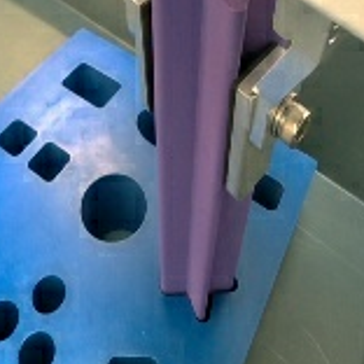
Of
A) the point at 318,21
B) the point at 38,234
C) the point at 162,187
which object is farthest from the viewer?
the point at 38,234

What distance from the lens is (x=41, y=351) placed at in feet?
0.65

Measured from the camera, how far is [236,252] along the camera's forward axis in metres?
0.18

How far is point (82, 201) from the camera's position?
9.54 inches

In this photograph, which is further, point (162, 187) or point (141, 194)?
point (141, 194)

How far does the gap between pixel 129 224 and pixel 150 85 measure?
14.7 cm

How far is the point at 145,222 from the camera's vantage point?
0.767 ft

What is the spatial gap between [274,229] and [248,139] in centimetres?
12.9

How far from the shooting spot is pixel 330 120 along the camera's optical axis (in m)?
0.31

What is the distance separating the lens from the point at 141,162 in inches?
10.26

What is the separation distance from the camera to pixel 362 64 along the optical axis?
0.927ft

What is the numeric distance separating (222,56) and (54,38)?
350 millimetres

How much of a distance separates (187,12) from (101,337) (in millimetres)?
136

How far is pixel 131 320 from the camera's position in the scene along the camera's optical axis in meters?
0.20

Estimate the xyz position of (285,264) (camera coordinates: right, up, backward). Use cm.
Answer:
(8.2, -4.9, -28.3)

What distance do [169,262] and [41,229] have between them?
0.297ft

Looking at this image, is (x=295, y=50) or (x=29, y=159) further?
(x=29, y=159)

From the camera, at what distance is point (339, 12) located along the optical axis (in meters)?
0.07

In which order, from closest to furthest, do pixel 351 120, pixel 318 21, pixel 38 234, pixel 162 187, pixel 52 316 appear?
pixel 318 21
pixel 162 187
pixel 52 316
pixel 38 234
pixel 351 120

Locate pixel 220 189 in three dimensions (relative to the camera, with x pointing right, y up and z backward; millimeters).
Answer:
(15, -2, -144)

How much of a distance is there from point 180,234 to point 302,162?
0.452ft

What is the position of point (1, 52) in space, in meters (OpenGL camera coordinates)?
(-0.194, 0.105, -0.395)
